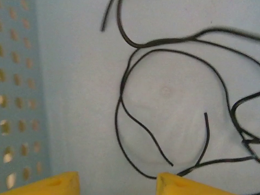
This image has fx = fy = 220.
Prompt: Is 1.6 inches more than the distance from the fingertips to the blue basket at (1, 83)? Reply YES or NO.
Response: NO

